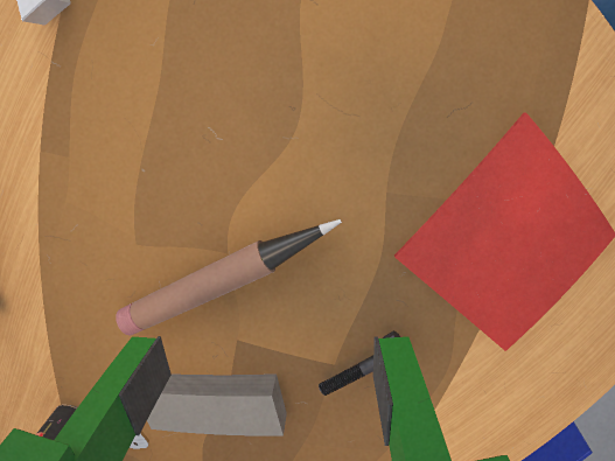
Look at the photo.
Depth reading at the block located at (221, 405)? 19 centimetres
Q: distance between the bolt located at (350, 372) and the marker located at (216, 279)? 8 centimetres
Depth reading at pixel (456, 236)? 17 centimetres
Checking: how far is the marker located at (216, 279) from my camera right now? 17 centimetres
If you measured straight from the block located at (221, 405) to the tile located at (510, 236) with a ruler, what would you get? 18 centimetres
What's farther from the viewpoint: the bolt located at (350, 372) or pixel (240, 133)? The bolt located at (350, 372)
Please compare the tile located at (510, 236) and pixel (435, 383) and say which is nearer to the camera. The tile located at (510, 236)
